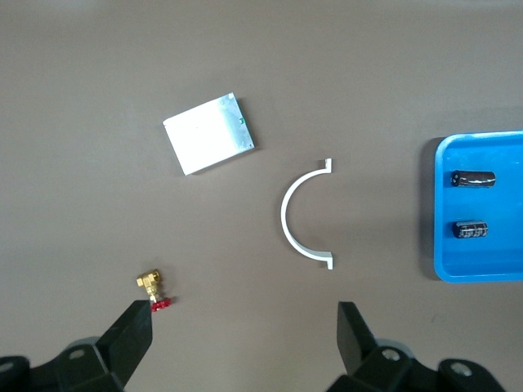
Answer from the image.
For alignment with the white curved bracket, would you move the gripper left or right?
right
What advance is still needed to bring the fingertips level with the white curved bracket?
~40.6cm
